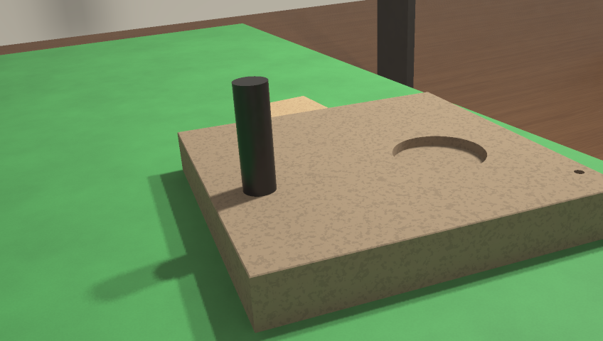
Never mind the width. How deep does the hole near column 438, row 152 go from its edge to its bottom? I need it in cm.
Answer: 0.6cm
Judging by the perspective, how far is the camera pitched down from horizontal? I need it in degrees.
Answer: 24 degrees
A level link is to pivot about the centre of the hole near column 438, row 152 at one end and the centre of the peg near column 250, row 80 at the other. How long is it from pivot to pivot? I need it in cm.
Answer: 10.7cm
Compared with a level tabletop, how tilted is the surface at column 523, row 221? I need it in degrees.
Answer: 90 degrees
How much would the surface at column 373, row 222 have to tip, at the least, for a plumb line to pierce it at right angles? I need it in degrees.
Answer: 0 degrees
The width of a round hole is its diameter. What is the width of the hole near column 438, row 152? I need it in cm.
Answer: 5.3cm
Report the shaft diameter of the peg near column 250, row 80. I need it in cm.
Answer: 1.8cm
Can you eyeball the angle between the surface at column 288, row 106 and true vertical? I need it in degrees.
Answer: 90 degrees
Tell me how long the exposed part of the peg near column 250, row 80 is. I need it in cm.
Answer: 5.7cm
